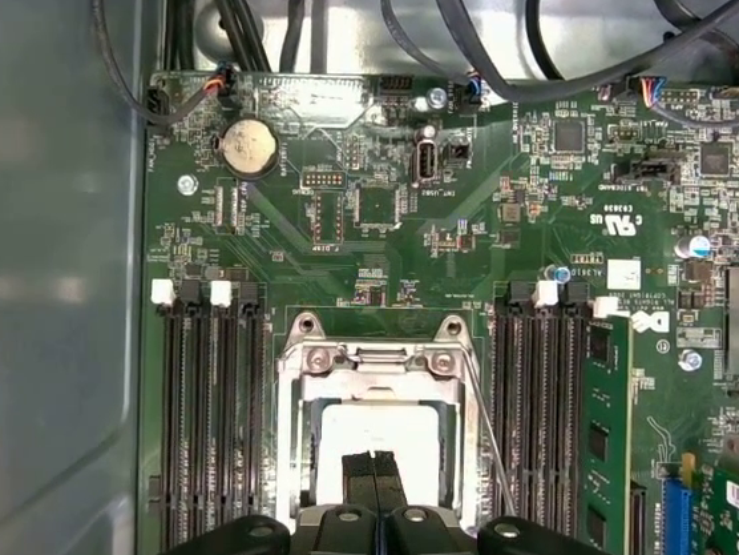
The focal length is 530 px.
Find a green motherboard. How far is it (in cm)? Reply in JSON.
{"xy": [376, 209], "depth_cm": 20.2}
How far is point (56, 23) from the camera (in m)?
0.14
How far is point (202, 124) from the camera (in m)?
0.20
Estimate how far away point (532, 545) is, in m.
0.10
